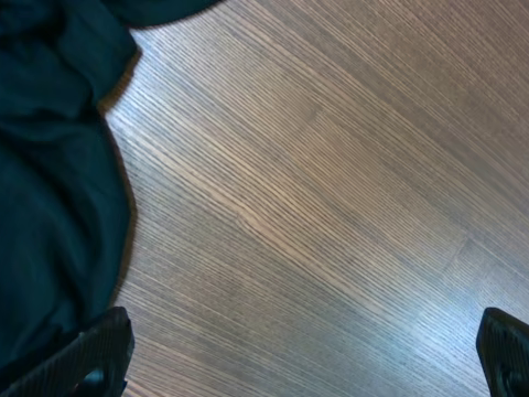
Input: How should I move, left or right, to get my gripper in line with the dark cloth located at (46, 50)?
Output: Left
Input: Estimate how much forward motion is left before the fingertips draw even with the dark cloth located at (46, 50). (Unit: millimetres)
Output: Around 135 millimetres
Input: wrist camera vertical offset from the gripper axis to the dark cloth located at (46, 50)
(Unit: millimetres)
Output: Up by 61 millimetres
